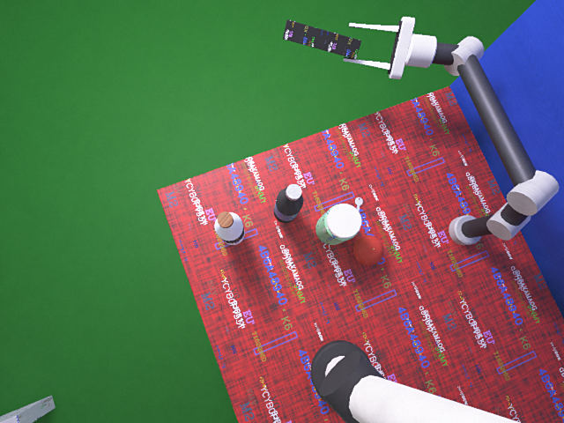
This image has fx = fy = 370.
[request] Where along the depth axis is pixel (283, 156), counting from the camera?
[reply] Seen from the camera, pixel (283, 156) lies at a depth of 979mm.
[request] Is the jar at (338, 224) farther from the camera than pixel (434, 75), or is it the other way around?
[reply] Of the jar at (338, 224) and pixel (434, 75), the one sitting further away is pixel (434, 75).
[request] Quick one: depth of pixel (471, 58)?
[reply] The depth of pixel (471, 58) is 793mm.
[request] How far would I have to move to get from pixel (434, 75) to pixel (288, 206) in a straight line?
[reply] The segment joining pixel (434, 75) and pixel (288, 206) has a length of 1698mm.
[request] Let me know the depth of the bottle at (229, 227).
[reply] Relative to the camera, the bottle at (229, 227) sits at a depth of 731mm.
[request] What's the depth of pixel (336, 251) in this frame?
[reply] The distance between the lens and pixel (336, 251) is 945mm.
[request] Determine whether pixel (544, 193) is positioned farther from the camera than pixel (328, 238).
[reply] No.
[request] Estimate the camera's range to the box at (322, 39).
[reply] The camera is separated from the box at (322, 39) by 808mm.
